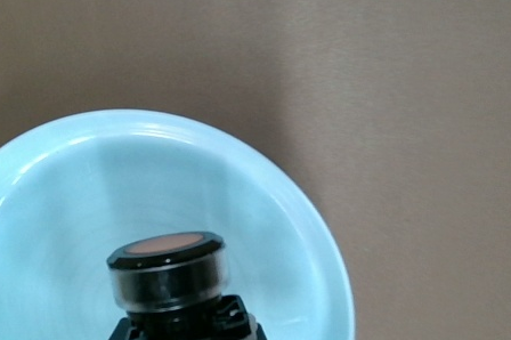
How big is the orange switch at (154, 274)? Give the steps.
True size ≈ 3.4 cm
Endpoints: (113, 282), (225, 262)
Size in the image = sqrt((225 - 113)^2 + (282 - 262)^2) = 114 px
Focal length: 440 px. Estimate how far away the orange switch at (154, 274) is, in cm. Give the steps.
Distance from the camera = focal length * true size / size in the image = 440 * 3.4 / 114 = 13.1 cm
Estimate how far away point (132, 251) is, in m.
0.14
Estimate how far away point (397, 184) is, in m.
0.19
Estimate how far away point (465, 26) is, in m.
0.17
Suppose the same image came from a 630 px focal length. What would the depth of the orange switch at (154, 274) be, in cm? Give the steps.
Distance from the camera = focal length * true size / size in the image = 630 * 3.4 / 114 = 18.8 cm
